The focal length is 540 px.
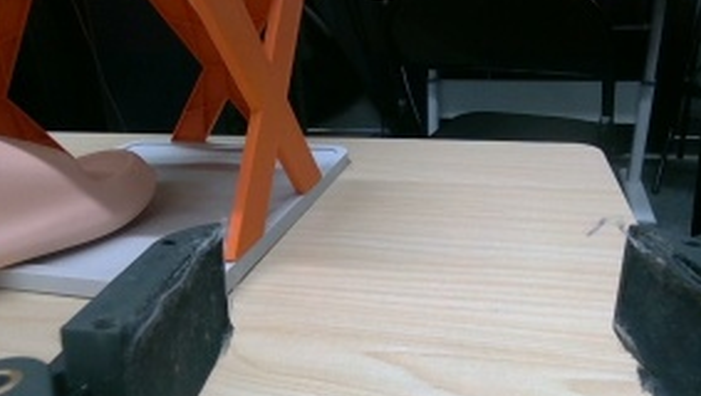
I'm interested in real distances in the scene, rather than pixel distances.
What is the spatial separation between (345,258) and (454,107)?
1.835m

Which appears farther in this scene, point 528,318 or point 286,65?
point 286,65

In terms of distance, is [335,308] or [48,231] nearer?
[335,308]

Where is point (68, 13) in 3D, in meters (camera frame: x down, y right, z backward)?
(-0.542, -0.829, -1.633)

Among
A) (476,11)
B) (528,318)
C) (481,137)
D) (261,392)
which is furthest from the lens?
(481,137)

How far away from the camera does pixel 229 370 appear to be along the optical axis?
0.240 meters

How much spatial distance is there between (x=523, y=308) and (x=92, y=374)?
0.236m

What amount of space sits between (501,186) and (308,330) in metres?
0.225

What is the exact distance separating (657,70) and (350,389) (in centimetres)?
195.6

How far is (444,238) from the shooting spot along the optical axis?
344 mm

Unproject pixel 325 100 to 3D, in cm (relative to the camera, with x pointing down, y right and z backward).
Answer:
(-42.9, -10.5, -239.8)

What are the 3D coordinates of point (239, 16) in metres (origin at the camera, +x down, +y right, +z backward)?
(-0.097, -0.059, -0.294)

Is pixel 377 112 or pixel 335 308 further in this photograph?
pixel 377 112

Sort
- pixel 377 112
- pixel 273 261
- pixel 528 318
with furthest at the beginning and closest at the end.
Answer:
1. pixel 377 112
2. pixel 273 261
3. pixel 528 318

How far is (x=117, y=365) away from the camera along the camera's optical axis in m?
0.066

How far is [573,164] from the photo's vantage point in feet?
1.494

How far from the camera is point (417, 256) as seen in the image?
326mm

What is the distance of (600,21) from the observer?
0.931m

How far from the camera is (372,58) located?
2341 millimetres

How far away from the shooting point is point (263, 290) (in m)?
0.300

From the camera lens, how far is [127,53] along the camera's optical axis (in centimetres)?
170.6

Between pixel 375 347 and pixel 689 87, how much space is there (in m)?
1.973

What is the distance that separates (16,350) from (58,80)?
1.605 metres
